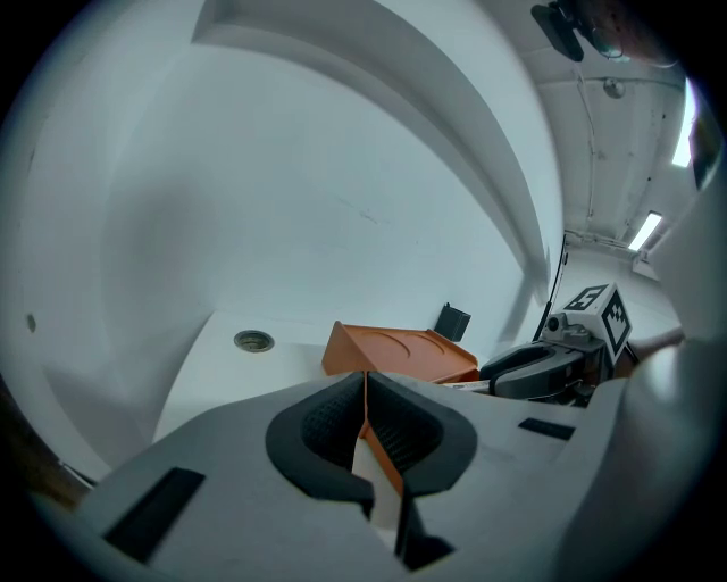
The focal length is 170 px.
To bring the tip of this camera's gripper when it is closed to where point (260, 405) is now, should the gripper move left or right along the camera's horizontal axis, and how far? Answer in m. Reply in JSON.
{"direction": "left", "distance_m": 0.052}

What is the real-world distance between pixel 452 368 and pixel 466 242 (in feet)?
1.840

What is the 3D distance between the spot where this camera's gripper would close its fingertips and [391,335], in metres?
0.214

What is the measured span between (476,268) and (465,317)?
26.7 centimetres

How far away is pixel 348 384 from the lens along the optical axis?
0.285 ft

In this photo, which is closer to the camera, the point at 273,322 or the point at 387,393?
the point at 387,393

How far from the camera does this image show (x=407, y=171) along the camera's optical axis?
0.406 m

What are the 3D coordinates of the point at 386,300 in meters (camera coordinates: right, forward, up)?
(0.064, 0.505, -0.028)

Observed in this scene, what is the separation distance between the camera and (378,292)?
482mm

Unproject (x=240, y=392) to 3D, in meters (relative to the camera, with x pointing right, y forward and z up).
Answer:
(-0.153, 0.165, -0.125)

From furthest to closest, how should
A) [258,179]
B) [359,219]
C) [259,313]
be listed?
[359,219] > [259,313] > [258,179]

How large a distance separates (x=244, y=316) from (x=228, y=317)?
0.112 ft

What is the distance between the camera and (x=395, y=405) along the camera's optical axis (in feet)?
0.243

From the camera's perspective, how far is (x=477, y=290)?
2.603ft

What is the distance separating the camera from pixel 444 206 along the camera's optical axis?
51.0 cm

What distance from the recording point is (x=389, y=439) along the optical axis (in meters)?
0.076

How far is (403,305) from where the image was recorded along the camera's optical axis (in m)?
0.547

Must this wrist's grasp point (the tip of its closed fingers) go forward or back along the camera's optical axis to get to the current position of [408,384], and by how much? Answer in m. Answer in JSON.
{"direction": "back", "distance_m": 0.028}

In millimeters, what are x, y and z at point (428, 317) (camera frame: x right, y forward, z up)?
(247, 639, -102)

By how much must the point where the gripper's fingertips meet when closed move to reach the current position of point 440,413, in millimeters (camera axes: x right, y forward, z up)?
(21, -54, 5)

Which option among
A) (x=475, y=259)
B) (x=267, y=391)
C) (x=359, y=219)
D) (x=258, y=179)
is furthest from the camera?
(x=475, y=259)

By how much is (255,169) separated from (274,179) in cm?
4.2

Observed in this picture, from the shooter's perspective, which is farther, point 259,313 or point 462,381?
point 259,313

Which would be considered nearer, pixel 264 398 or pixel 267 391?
pixel 264 398

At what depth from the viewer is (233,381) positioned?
0.577 ft

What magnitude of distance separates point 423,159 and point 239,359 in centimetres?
64.2

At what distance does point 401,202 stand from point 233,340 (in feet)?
1.620
